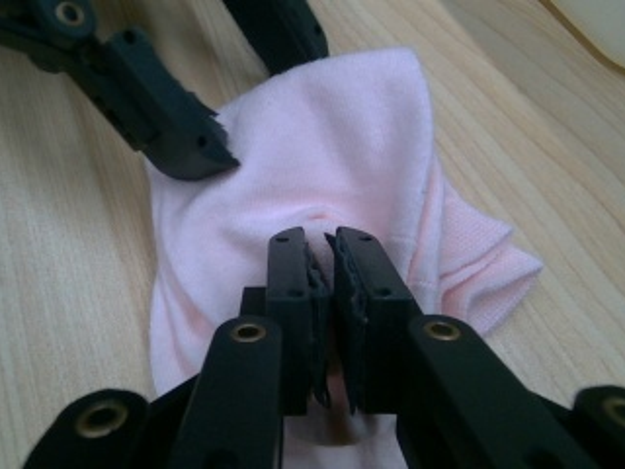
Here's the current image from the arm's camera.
### Depth reading at the point at (x=313, y=280)?
85 mm

### What distance separates the point at (x=491, y=42) from the camera?
172 mm

### Who's closer to the camera, the point at (x=338, y=292) or the point at (x=303, y=45)?
the point at (x=338, y=292)

### What distance separates the point at (x=393, y=38) from the camera?
167 mm

### Camera distance of the point at (x=440, y=272)?
99 mm

### The point at (x=440, y=272) is how far from the point at (x=491, y=42)?
119 mm

### How far is the point at (x=534, y=53) from where the picture was taken?
171 mm

